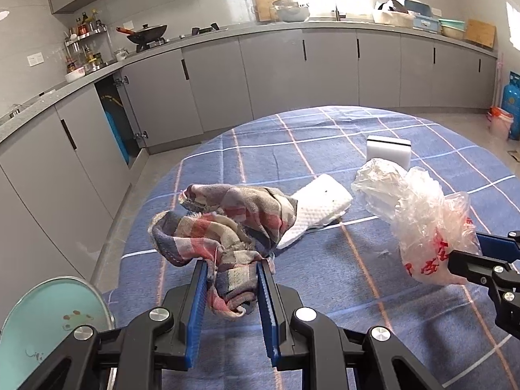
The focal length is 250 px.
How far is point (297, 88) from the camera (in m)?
1.595
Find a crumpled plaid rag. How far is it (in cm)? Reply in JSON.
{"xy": [226, 223], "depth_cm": 12.6}
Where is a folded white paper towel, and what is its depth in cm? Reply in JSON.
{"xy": [319, 203], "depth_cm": 23.9}
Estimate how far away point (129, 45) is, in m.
1.742
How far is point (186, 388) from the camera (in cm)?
13.6
